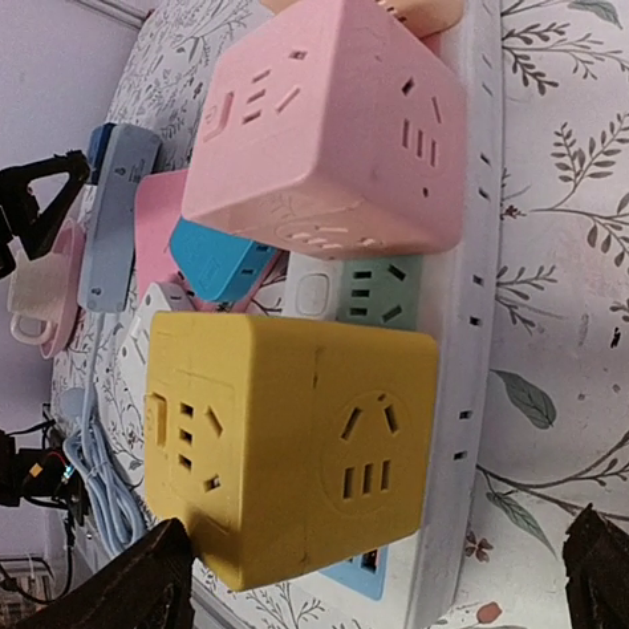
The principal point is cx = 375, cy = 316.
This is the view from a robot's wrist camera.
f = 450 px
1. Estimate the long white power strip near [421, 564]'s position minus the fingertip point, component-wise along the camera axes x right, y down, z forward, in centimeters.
(1.2, 2.2, 2.8)
